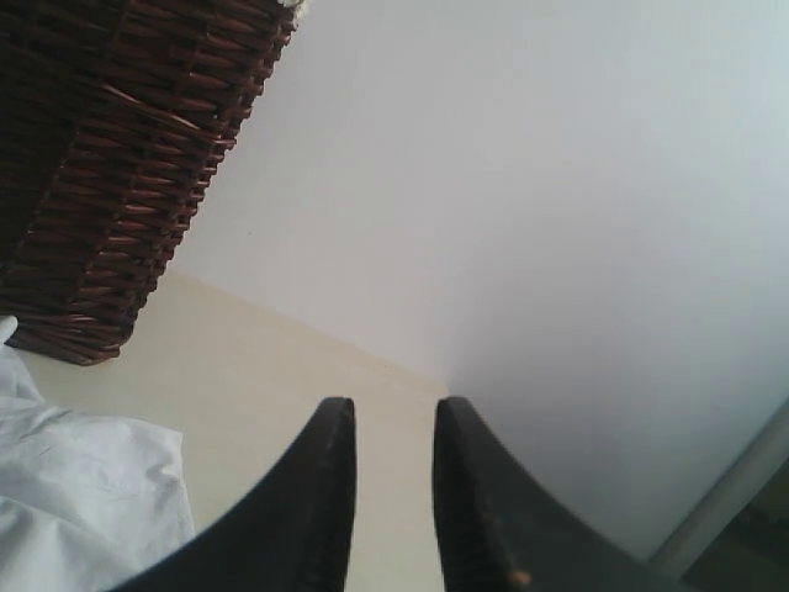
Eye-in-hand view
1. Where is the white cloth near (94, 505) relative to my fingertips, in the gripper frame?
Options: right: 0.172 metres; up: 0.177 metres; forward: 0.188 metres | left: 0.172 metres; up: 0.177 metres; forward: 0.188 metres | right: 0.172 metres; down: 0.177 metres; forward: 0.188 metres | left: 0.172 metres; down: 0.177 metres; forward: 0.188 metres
left: 0.172 metres; down: 0.177 metres; forward: 0.188 metres
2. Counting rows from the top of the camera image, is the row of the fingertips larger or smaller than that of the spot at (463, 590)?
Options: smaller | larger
smaller
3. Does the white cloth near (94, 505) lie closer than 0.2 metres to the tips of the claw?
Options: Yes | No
No
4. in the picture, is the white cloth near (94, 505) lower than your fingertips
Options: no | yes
yes
